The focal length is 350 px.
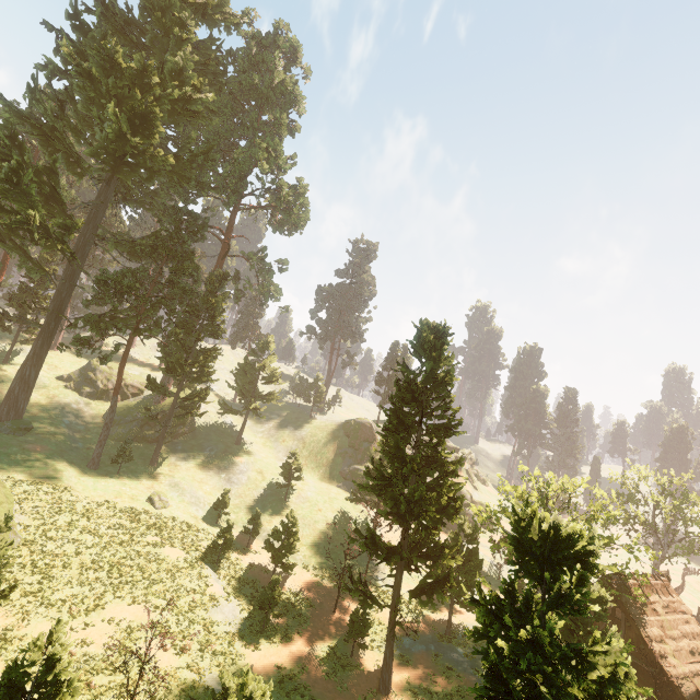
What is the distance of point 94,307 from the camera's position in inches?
2564

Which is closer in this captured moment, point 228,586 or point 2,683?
point 2,683

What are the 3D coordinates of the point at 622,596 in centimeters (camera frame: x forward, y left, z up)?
(2475, -1930, -1744)

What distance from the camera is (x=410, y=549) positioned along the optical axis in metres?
24.4

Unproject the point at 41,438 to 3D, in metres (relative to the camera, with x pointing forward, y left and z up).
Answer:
(35.66, 31.48, -8.97)

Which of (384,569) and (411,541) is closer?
(411,541)

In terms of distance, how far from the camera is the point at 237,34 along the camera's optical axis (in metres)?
48.7

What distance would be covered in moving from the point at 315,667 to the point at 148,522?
18328mm

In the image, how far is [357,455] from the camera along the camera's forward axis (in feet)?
181

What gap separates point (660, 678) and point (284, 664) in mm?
22843

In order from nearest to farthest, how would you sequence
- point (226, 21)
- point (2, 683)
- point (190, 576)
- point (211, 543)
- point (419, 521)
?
point (2, 683) < point (419, 521) < point (190, 576) < point (211, 543) < point (226, 21)

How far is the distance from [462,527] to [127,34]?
60067mm

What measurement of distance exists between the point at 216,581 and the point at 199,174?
4090cm

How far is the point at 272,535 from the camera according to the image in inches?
1192

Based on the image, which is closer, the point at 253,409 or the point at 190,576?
the point at 190,576

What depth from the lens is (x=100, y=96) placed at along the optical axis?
34.5 m

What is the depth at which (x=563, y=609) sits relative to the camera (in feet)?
35.4

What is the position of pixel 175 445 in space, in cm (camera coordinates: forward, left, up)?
(4634, 2310, -1267)

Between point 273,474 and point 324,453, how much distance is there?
10.8 m

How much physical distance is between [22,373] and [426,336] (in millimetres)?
39527

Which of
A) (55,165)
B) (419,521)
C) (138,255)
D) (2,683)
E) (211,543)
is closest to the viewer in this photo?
(2,683)

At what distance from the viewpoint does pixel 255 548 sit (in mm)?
34500

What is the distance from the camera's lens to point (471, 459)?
79.2 m
